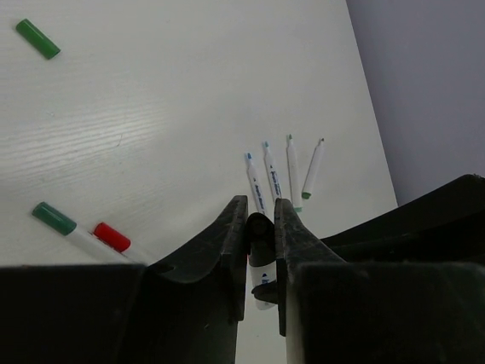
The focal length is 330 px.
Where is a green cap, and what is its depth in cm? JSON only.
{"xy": [54, 218], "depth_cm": 25.4}
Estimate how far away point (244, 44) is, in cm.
44.3
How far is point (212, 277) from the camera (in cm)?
6.3
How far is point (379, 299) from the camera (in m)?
0.032
